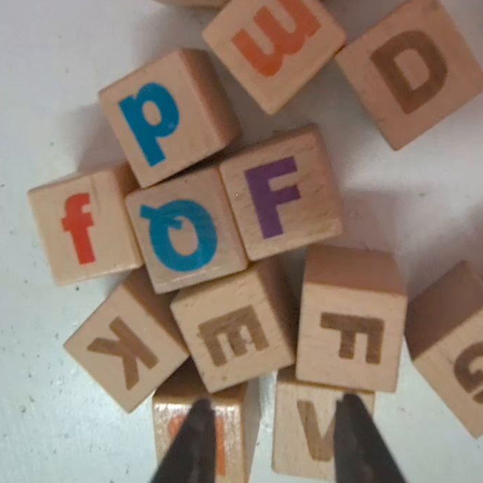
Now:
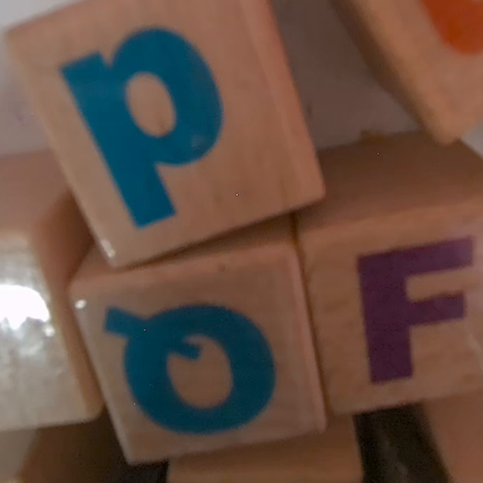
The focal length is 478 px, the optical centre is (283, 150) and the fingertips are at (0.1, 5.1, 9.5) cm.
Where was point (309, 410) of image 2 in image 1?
[236, 254]
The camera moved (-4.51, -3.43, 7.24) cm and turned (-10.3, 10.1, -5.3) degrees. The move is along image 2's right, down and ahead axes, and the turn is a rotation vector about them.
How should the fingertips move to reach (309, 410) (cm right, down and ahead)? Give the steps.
Same point in image 1: (236, 254)
Lens distortion: small
Corrected for the turn = (236, 254) rotated by (10.3, -10.1, 5.3) degrees = (145, 160)
Shift in y = 160 - 410 = -250 px
Pixels from centre = 160 - 150 = 10 px
Depth = (focal length * move down - pixels from centre * move ahead) / shift = (478 * (-3.43) - 10 * 7.24) / (-250) = (-1639.54 - 72.4) / (-250) = -1711.94 / (-250) = 6.8 cm
Right of the camera ≈ 0.4 cm
Down from the camera ≈ 3.5 cm
From the fingertips = (right, down, depth) - fingertips = (0.4, 3.5, 6.8) - (0.1, 5.1, 9.5) = (0.3, -1.6, -2.7) cm
Would closing now pinch that exact spot? no
